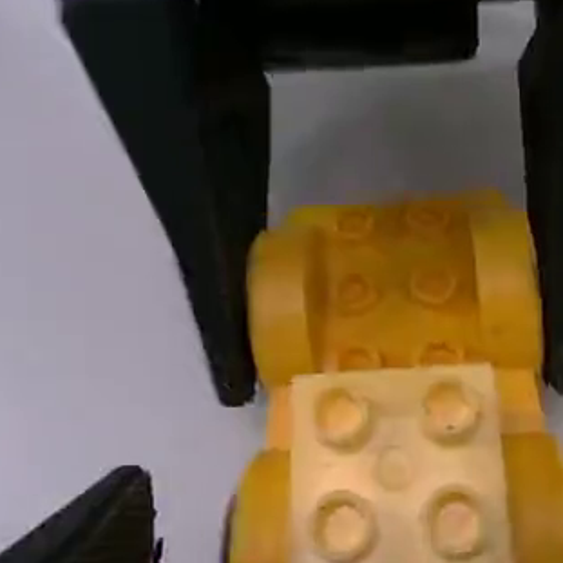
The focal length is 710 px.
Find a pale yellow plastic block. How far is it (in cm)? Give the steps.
Position in the image: (400, 531)
Endpoints: (290, 515), (507, 515)
Apparent size = 507 - 290 = 217 px
True size ≈ 3.3 cm
Distance from the camera = focal length * true size / apparent size = 710 * 3.3 / 217 = 10.8 cm
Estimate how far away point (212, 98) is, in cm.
12.6
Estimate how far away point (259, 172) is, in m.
0.156
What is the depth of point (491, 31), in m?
0.211
